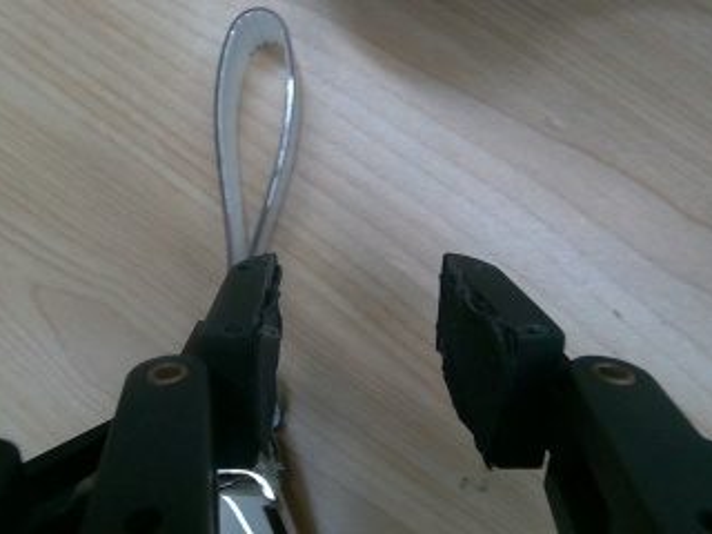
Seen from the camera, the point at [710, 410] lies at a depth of 5.3 inches.
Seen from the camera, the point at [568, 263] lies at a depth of 5.4 inches.
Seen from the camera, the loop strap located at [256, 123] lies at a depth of 5.4 inches.
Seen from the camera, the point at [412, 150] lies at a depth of 5.4 inches.
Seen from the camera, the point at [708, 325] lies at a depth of 5.3 inches.
